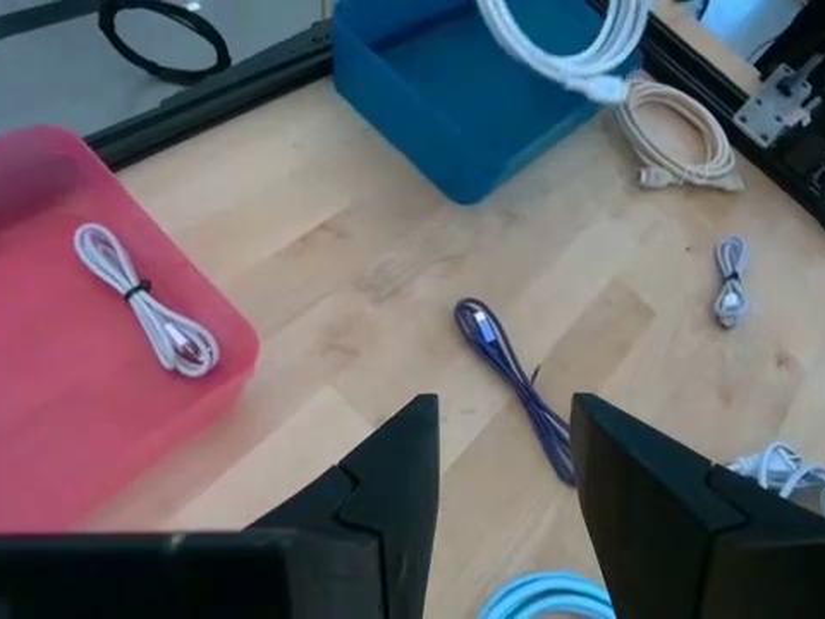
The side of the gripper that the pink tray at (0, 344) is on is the left.
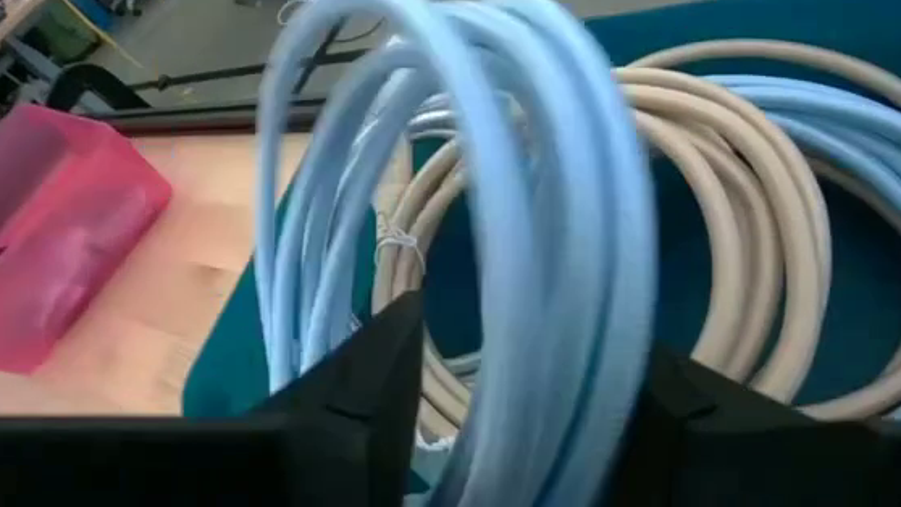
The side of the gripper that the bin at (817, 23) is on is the right.
